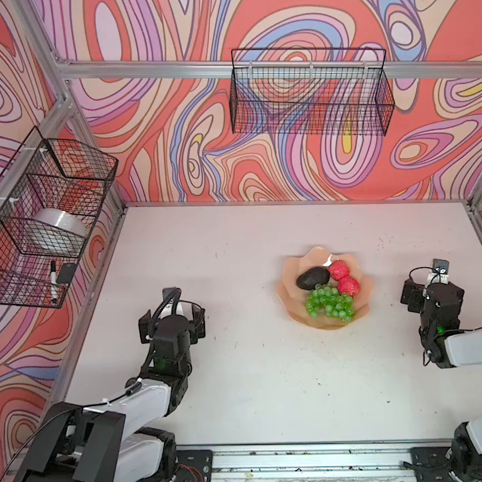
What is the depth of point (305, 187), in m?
1.235
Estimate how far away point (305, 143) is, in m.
1.125
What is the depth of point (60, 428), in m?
0.442
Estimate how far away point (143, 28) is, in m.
0.867
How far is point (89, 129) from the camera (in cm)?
103.9
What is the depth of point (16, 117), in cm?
79.5
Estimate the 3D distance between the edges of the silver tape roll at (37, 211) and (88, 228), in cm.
10.6
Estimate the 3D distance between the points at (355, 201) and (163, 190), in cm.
64.9
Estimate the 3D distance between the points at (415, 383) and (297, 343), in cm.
28.8
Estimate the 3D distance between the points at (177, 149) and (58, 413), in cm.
82.7
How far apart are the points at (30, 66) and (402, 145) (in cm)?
98.4
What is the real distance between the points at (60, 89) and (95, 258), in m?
0.474
